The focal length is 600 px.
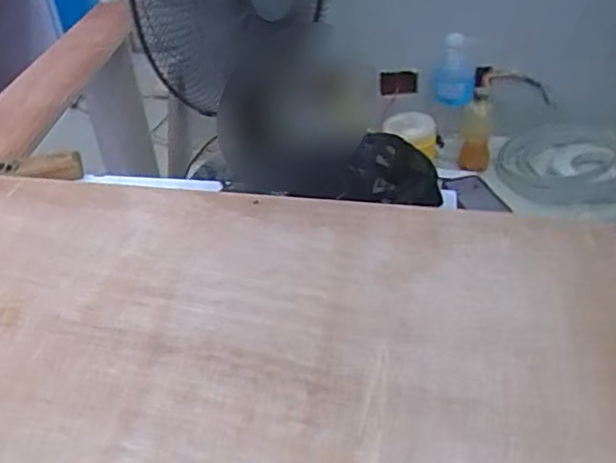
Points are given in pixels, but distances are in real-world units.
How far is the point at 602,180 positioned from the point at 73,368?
90.8 centimetres

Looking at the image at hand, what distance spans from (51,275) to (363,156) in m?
0.395

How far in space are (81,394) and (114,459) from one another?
2.95 inches

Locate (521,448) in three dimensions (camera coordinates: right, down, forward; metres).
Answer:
(0.161, 0.164, 0.453)

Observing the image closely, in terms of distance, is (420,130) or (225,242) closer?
(225,242)

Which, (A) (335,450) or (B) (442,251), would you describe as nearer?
(A) (335,450)

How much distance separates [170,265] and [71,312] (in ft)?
0.350

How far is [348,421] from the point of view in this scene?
1.585 feet

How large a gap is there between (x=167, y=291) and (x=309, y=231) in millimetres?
164

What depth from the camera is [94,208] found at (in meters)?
0.718

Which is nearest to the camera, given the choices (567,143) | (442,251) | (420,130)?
(442,251)

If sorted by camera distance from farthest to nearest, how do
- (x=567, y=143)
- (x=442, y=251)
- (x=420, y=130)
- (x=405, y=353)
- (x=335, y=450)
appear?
(x=567, y=143)
(x=420, y=130)
(x=442, y=251)
(x=405, y=353)
(x=335, y=450)

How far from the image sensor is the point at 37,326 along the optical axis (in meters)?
0.587

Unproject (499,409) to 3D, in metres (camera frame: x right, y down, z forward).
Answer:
(0.153, 0.143, 0.479)

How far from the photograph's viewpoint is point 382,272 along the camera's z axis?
0.593 m

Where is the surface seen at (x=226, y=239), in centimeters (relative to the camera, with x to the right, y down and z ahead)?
(-9.0, 0.9, 65.8)

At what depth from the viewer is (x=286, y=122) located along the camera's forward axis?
3.707 feet

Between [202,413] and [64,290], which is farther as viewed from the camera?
[64,290]

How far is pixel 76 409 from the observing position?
1.681ft

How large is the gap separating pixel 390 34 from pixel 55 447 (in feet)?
3.296

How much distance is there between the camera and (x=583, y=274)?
559 millimetres

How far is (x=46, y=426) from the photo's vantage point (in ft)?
1.649

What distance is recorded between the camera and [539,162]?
1.160 meters
